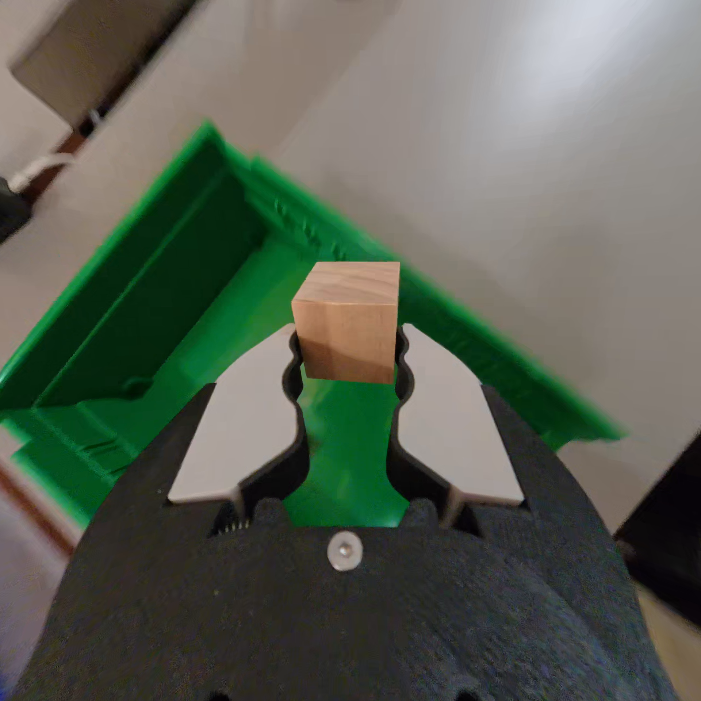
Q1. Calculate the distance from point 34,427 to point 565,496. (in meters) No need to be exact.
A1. 0.26

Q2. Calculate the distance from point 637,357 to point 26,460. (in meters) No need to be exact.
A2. 0.43

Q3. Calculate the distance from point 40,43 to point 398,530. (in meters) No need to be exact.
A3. 0.51

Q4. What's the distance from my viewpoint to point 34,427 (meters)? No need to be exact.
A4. 0.18

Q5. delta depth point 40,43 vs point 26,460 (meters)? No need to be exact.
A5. 0.13

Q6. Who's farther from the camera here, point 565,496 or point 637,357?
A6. point 637,357

